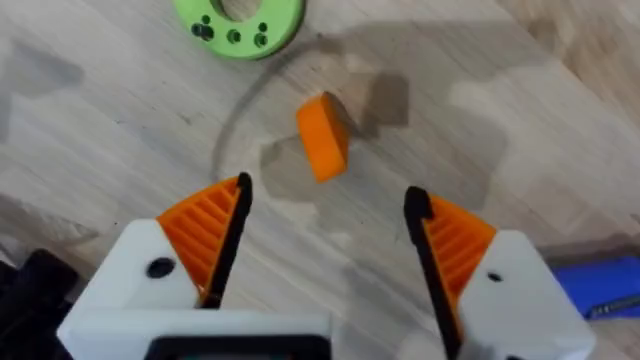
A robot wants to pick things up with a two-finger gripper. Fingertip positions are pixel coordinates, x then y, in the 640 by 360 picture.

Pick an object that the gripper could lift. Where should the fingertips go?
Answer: [[292, 147], [351, 120]]

